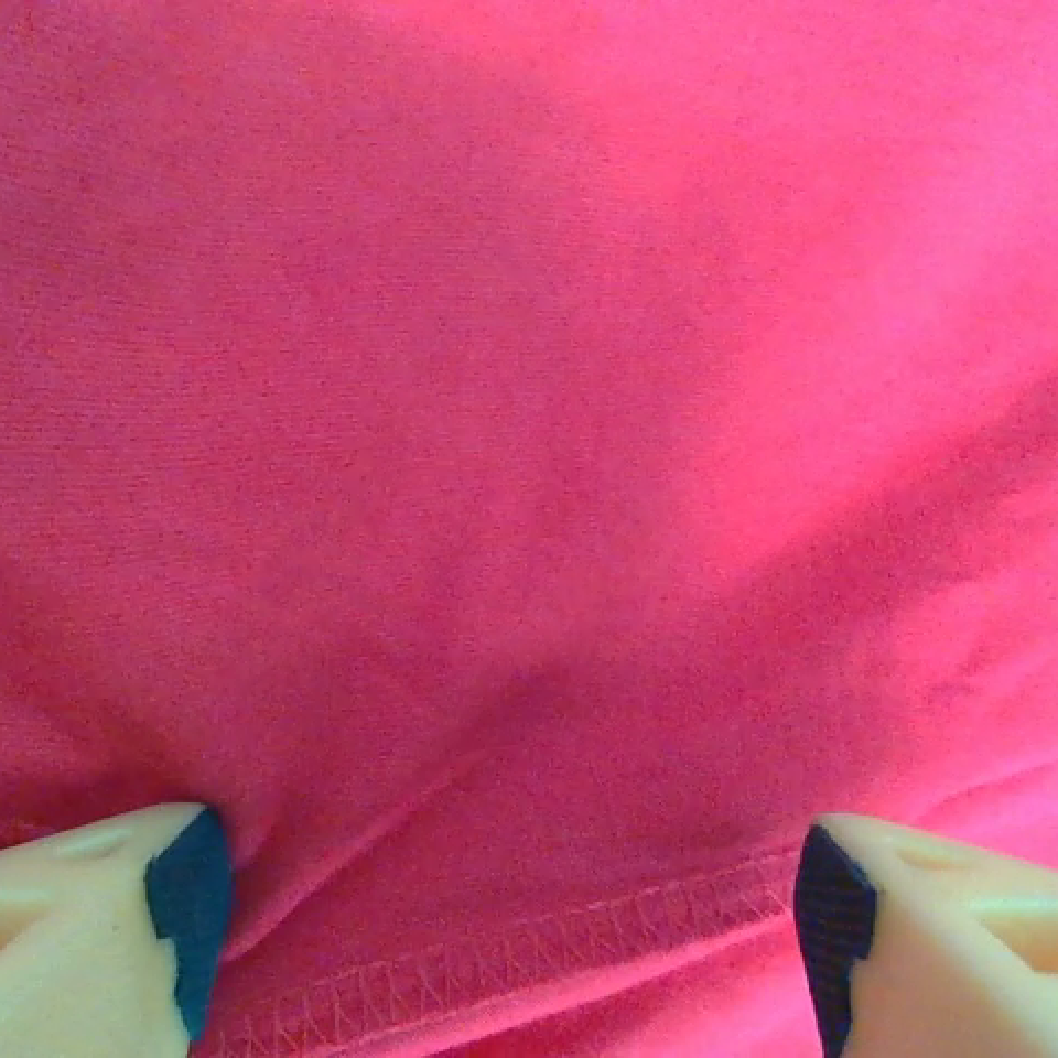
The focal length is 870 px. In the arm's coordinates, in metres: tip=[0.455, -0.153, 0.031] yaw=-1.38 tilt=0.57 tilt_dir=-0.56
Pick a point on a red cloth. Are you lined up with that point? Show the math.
Red cloth: at (525, 452)
Going straight down, the gripper lands at: (487, 830)
Offset right in the image ≈ 0.003 m
Offset up in the image ≈ 0.043 m
Image right, in the arm's axes = (cos(yaw), sin(yaw)) = (cos(-1.38), sin(-1.38)) = (0.190, -0.982)
Image up, in the arm's axes = (-sin(yaw), cos(yaw)) = (0.982, 0.190)
Move = offset right · image right + offset up · image up = 0.003 · (0.190, -0.982) + 0.043 · (0.982, 0.190) = (0.043, 0.005) m
New position = tip + move = (0.455, -0.153) + (0.043, 0.005) = (0.498, -0.148) m
Length of the move = √(0.043² + 0.005²) = 0.043 m
Lined up (within 0.02 m)? 0.043 ≥ 0.02, so no
